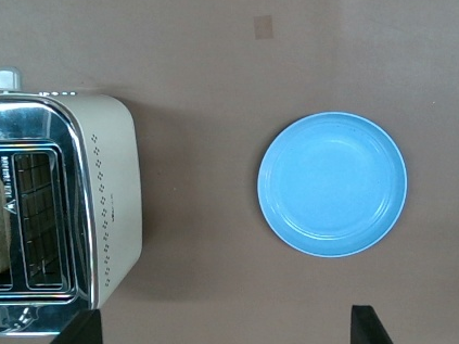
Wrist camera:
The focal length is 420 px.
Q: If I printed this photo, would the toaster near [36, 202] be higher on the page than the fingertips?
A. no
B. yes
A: B
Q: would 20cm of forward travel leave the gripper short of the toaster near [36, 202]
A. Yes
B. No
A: A
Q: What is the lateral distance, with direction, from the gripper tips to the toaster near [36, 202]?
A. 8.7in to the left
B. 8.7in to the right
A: A
